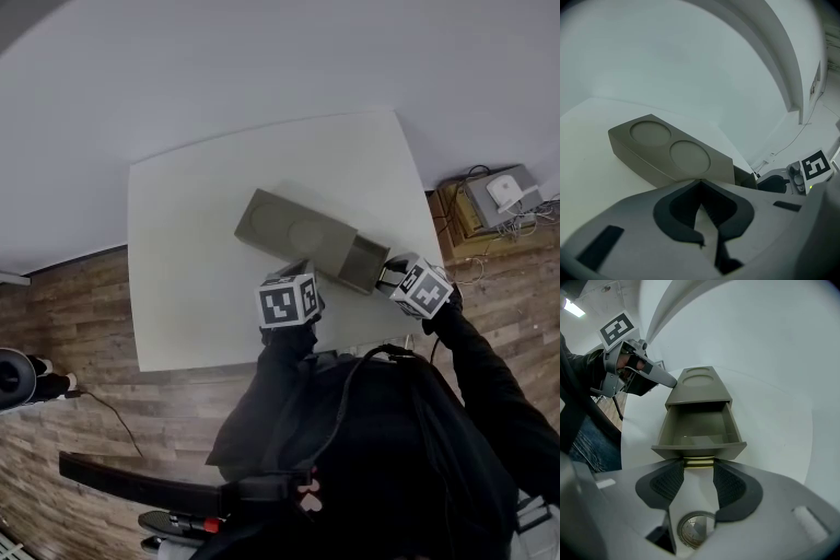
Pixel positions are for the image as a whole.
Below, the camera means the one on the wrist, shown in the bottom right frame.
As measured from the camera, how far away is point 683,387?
6.68 inches

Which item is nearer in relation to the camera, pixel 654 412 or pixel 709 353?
pixel 654 412

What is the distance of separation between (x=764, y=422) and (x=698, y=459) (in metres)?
0.182

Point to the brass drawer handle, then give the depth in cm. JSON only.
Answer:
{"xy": [699, 462], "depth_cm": 10.9}

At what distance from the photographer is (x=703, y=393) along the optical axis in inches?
5.74

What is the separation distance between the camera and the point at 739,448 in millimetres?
96

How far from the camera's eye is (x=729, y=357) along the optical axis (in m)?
0.418

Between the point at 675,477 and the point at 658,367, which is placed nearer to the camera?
the point at 675,477

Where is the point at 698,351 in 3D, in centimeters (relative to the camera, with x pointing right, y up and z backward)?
(-1.8, 60.4, -60.4)

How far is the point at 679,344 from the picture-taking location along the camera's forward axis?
757mm

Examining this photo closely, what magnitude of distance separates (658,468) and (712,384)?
0.175 m

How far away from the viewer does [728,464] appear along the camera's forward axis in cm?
8.6

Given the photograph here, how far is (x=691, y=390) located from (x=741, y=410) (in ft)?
0.474

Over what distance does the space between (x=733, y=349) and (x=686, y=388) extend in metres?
0.451

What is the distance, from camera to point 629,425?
203 millimetres

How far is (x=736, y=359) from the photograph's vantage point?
389mm

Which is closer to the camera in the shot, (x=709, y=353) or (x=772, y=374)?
(x=772, y=374)

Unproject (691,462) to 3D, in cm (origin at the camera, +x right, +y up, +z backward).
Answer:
(-1.2, -6.0, -10.9)
